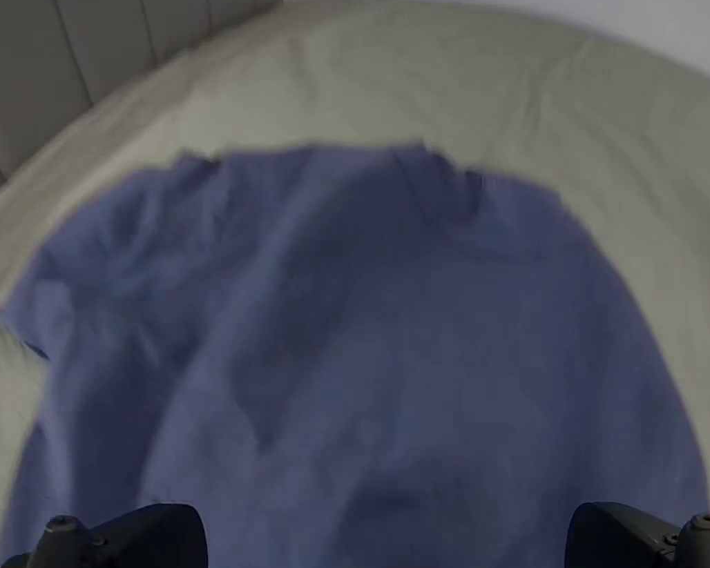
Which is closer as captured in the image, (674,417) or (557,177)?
(674,417)

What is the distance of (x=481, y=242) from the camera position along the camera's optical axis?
218 millimetres

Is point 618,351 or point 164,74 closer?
point 618,351

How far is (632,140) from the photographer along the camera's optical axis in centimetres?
31.6

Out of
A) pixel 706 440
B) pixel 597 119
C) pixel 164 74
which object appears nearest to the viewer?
pixel 706 440

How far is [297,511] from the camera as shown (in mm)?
137

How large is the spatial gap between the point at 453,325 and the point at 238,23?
799 millimetres

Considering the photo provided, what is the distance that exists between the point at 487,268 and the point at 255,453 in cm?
15.2

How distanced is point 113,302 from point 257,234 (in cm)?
9.3

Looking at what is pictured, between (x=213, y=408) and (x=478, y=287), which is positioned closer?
(x=213, y=408)

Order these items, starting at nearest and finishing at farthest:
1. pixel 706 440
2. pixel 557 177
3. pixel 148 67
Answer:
pixel 706 440
pixel 557 177
pixel 148 67

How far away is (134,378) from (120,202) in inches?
6.16

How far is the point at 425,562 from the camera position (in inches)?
4.80

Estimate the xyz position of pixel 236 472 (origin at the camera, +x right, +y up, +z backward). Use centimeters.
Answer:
(-5.1, -7.7, -14.6)

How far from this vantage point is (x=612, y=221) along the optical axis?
238 millimetres

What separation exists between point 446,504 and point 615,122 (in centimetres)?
41.3

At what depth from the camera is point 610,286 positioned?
202 mm

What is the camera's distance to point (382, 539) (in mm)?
129

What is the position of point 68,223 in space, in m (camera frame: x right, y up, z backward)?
(-0.229, 0.054, -0.260)

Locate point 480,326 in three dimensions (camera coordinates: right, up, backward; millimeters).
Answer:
(62, -21, -186)

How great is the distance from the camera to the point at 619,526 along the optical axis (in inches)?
2.46

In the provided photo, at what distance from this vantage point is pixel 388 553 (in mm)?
125

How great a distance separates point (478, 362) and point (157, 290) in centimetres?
17.7
